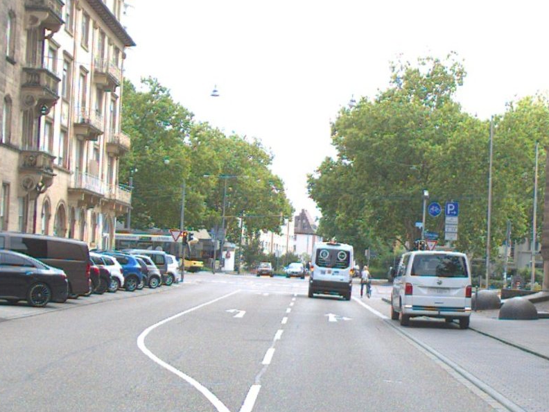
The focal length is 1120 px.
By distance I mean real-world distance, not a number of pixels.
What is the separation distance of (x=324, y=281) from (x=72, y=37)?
21.6 meters

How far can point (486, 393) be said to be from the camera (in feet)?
44.3

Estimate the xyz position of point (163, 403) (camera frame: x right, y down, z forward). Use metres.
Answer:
(-1.16, 1.97, 11.79)

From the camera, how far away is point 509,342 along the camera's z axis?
2358 cm

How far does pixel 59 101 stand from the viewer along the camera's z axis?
61340 mm

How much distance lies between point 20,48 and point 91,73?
16.6 metres

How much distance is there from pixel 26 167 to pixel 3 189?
2661mm

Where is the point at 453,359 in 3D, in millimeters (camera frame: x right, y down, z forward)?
(2922, 2388, 18036)

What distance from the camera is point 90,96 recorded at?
227 feet

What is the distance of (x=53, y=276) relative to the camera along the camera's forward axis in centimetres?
3139

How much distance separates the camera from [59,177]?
6137 centimetres

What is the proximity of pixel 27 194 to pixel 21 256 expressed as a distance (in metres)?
22.8

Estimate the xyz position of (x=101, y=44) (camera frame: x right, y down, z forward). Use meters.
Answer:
(-10.95, -9.74, 72.94)

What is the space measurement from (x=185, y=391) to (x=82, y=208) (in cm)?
5560

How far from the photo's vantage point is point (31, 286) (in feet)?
102

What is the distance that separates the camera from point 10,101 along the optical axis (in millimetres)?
51491

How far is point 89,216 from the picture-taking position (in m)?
69.7
